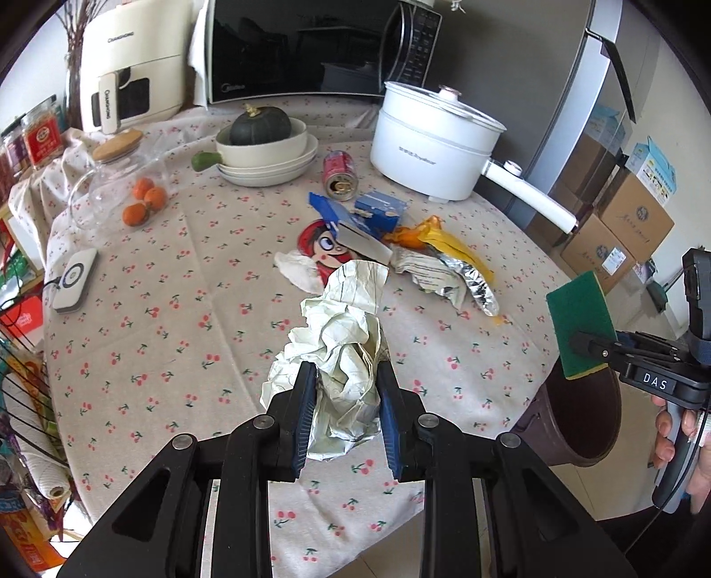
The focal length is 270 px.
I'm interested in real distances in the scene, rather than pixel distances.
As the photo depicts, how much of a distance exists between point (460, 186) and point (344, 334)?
0.430 metres

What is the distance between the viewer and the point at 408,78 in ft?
1.420

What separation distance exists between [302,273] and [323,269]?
3.8cm

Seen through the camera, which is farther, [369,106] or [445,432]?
[369,106]

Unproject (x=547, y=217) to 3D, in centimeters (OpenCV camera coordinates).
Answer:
(37.2, -15.3, 39.0)

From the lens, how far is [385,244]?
33.9cm

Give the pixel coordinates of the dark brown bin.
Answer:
[578, 414]

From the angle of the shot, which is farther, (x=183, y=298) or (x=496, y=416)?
(x=183, y=298)

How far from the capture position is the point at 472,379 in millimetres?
240

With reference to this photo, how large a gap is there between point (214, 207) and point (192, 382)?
25.3 cm

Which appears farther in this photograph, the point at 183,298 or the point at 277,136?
the point at 277,136

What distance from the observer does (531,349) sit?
274 mm

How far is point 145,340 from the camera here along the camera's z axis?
0.213 meters

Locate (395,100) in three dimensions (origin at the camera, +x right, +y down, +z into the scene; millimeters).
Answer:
(78, -324, 354)

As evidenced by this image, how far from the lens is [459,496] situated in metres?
0.046

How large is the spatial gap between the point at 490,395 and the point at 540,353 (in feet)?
0.360

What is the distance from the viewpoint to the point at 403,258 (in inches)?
12.39

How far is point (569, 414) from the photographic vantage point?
386mm
